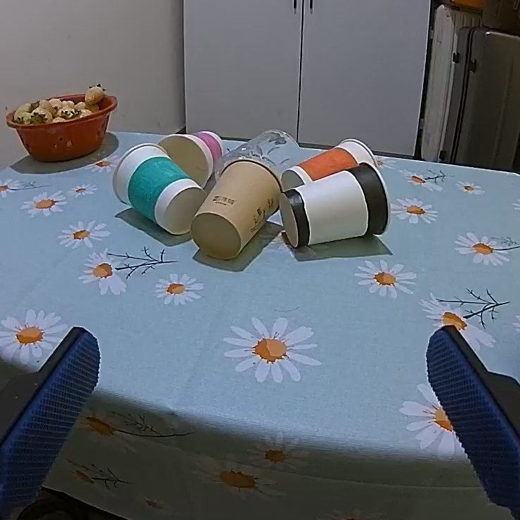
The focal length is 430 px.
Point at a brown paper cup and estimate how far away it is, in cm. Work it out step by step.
Location: (243, 198)
Opposite edges: (209, 255), (265, 166)
Apparent size = √((265 - 209)² + (255 - 166)²) = 105 px
Actual size ≈ 10.4 cm
Depth = focal length × actual size / apparent size = 430 × 10.4 / 105 = 42.6 cm
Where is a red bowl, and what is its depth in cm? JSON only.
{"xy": [75, 138], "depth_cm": 59.1}
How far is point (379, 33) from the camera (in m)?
1.537
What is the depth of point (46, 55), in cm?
97.6
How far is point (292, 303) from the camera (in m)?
0.342
